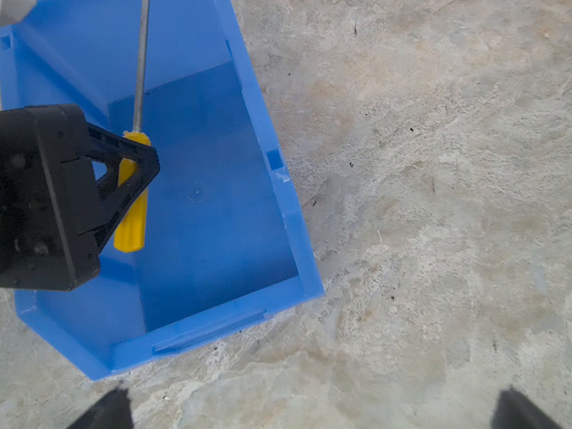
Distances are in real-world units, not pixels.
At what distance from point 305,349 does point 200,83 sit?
0.239 meters

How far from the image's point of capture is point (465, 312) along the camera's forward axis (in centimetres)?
28.2

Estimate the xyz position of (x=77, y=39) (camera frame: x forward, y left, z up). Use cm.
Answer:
(29.9, 15.7, 12.6)

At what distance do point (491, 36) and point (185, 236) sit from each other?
0.323 meters

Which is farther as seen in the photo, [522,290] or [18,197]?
[522,290]

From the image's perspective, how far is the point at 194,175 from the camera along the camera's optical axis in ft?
1.107

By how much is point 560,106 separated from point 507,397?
0.316 meters

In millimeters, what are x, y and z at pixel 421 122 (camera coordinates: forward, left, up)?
(324, -119, 76)

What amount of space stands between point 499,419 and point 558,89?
12.84 inches

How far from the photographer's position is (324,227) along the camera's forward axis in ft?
1.026

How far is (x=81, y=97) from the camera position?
12.86 inches

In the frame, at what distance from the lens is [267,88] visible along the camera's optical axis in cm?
35.3

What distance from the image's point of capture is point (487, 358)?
0.892ft

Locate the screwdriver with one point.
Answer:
(132, 230)

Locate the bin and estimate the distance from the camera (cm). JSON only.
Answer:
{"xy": [210, 205], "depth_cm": 32.8}

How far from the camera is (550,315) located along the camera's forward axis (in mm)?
272

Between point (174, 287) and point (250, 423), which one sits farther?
point (174, 287)

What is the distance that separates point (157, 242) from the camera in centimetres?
32.7

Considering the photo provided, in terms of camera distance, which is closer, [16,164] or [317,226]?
[16,164]
